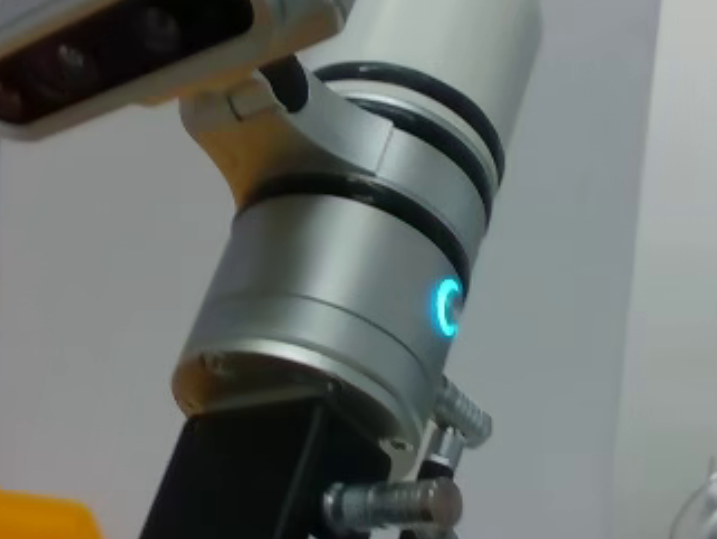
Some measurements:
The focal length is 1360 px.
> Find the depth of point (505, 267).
Depth: 82.4 centimeters.
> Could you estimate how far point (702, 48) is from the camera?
It's roughly 255.2 centimeters from the lens.
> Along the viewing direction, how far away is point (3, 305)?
Close to 87.1 centimeters.
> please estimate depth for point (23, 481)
Its depth is about 87.1 centimeters.
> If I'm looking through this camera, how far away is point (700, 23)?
Roughly 255.2 centimeters.
